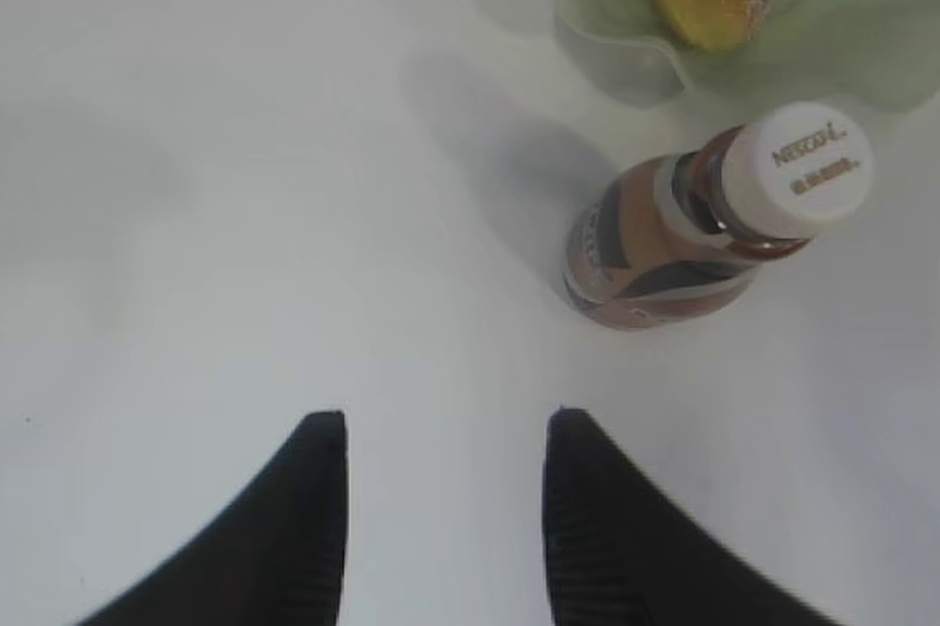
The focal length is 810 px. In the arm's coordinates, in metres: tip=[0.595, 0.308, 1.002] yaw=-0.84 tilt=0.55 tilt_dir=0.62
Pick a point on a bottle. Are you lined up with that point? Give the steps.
Bottle: at (679, 235)
Going straight down, the gripper lands at: (401, 424)
Error right in the image ≈ 0.077 m
Error up in the image ≈ 0.057 m
Image right, in the arm's axes = (cos(yaw), sin(yaw)) = (cos(-0.84), sin(-0.84)) = (0.667, -0.745)
Image up, in the arm's axes = (-sin(yaw), cos(yaw)) = (0.745, 0.667)
Move = error right × image right + error up × image up = 0.077 × (0.667, -0.745) + 0.057 × (0.745, 0.667) = (0.094, -0.019) m
New position = tip + move = (0.595, 0.308) + (0.094, -0.019) = (0.689, 0.289) m
Distance to move = √(0.094² + (-0.019)²) = 0.096 m
Lined up (within 0.02 m)? 0.096 ≥ 0.02, so no
